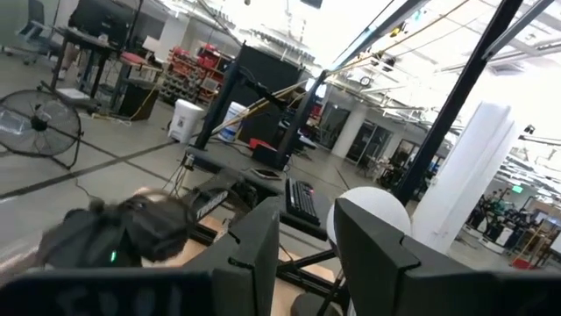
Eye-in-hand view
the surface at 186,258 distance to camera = 76 cm
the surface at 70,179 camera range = 255 cm
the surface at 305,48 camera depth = 531 cm
